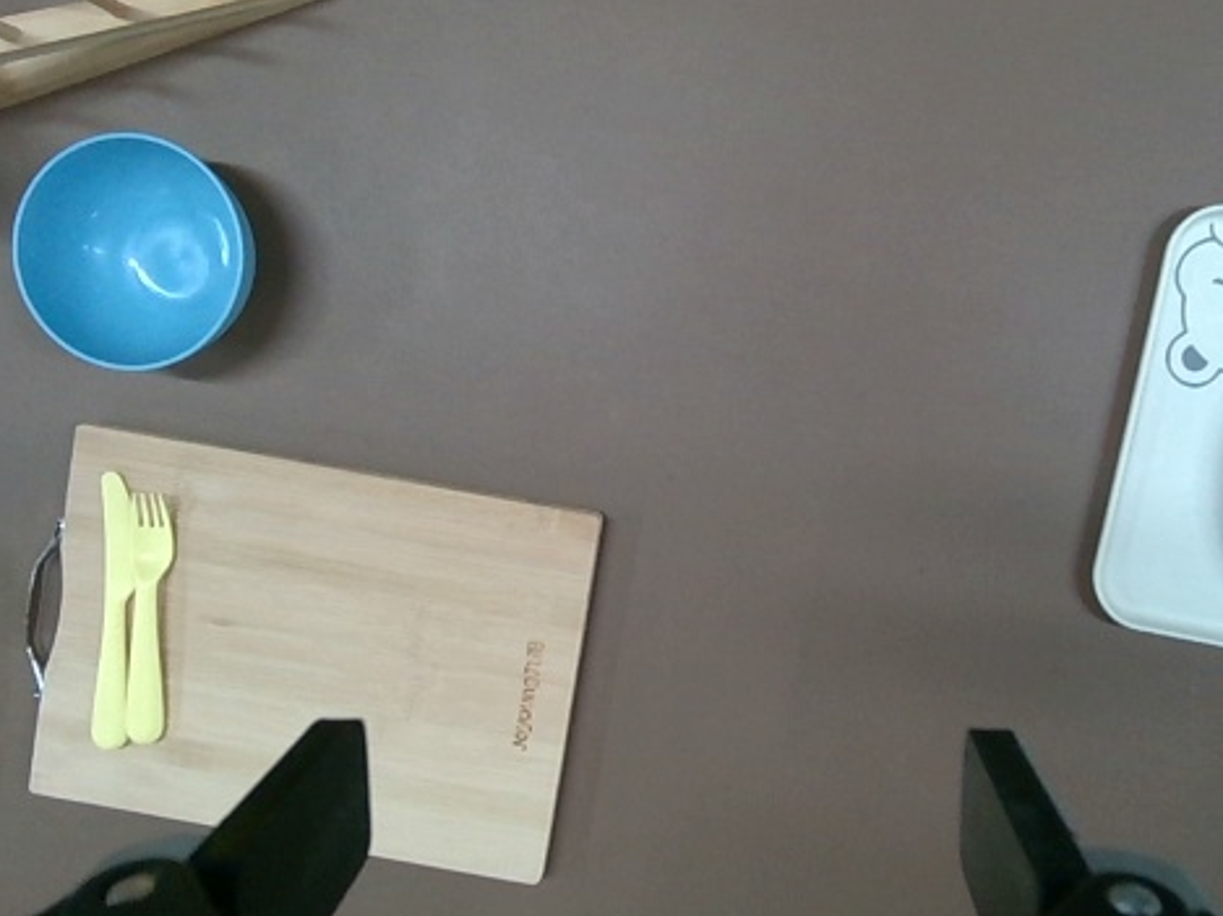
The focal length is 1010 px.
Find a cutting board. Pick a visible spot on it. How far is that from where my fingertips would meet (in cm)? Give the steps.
Where the fingertips would meet: at (667, 785), depth: about 16.4 cm
Cutting board: at (418, 611), depth: about 62.4 cm
Forward = object depth - fingertip depth = 62.4 - 16.4 = 46.0 cm
Right of the fingertips: about -18.3 cm
Down from the fingertips: about 6.7 cm
Total distance = sqrt(forward^2 + right^2 + down^2) = sqrt(46.0^2 + (-18.3)^2 + 6.7^2) = 50.0 cm
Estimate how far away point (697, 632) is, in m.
0.635
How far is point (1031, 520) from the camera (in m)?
0.629
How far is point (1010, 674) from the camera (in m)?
0.634
